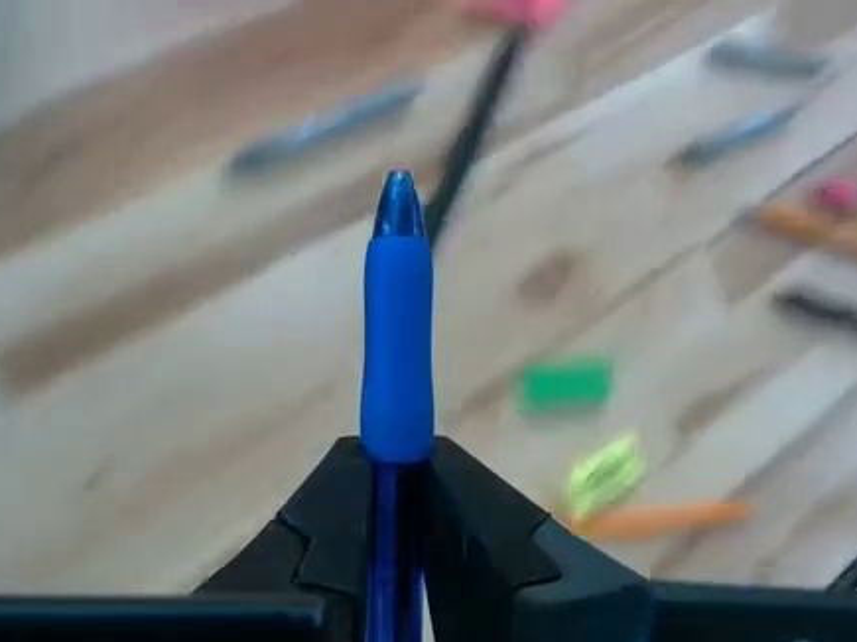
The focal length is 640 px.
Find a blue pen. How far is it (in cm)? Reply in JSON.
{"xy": [398, 404], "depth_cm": 9.1}
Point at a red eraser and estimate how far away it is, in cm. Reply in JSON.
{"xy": [840, 193], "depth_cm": 37.1}
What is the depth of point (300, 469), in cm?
25.7
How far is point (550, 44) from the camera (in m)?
0.30
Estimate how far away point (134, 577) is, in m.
0.24
